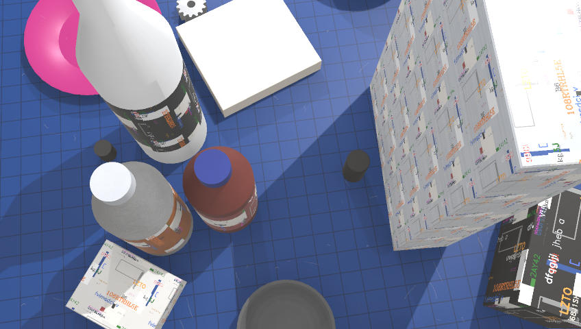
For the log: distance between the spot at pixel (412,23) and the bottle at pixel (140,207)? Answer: The distance is about 25.9 centimeters.
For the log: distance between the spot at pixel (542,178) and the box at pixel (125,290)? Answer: The distance is about 38.4 centimeters.
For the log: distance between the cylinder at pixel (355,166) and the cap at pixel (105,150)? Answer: The distance is about 26.3 centimeters.
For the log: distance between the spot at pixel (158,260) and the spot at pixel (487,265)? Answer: The distance is about 34.1 centimeters.
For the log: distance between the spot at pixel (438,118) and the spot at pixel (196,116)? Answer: The distance is about 24.6 centimeters.
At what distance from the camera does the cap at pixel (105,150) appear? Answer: Approximately 55.5 centimeters.
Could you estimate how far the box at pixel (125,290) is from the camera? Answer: The depth is 50.4 centimeters.
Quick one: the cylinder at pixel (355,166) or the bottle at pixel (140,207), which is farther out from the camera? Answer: The cylinder, by depth.
